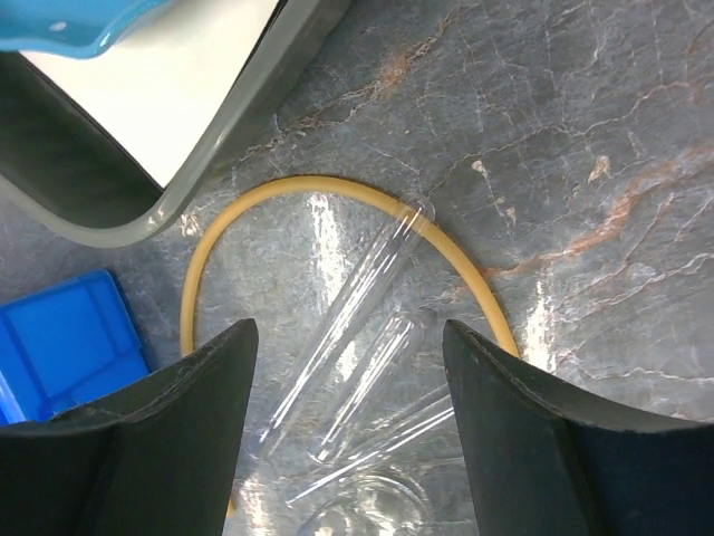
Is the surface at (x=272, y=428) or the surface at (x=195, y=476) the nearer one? the surface at (x=195, y=476)
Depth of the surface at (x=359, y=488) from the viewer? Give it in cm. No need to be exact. 26 centimetres
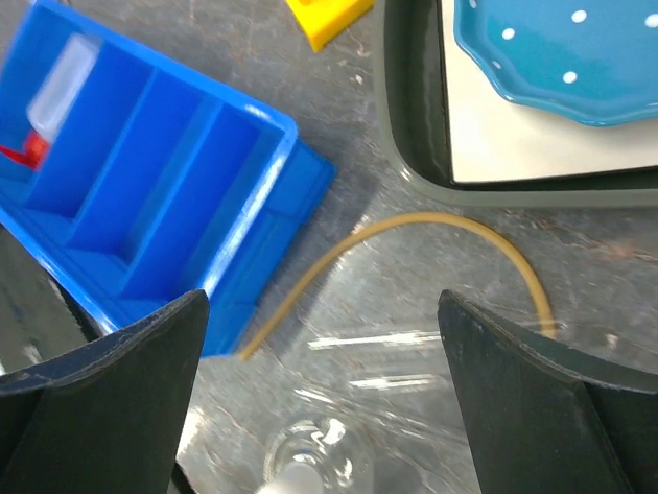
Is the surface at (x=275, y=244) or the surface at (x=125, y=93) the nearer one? the surface at (x=275, y=244)
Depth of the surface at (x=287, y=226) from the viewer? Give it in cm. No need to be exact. 32 centimetres
